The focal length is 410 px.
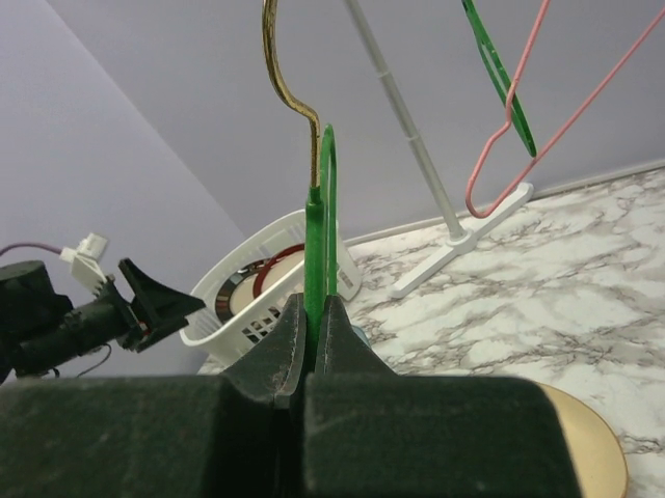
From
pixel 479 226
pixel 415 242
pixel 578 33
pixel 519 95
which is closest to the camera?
pixel 578 33

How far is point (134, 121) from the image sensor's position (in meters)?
1.054

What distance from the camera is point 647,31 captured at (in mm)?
618

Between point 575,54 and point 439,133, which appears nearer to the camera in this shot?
point 575,54

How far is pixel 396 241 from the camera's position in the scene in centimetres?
98.9

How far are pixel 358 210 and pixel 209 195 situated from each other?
0.456 metres

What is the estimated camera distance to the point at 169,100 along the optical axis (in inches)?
40.30

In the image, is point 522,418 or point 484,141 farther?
point 484,141

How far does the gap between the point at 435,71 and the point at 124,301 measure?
0.662 m

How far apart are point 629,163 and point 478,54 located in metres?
0.351

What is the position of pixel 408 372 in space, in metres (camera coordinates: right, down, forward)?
(0.119, 0.197, 0.659)

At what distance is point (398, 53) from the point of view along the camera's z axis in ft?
2.525

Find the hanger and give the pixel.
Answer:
(315,249)

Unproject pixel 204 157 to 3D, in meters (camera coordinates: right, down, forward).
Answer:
(-0.359, -0.258, 1.114)

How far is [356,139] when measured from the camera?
3.020 feet

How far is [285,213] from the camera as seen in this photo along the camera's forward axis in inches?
45.32

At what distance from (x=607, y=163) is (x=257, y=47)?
2.421 ft

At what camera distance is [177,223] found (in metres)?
1.093
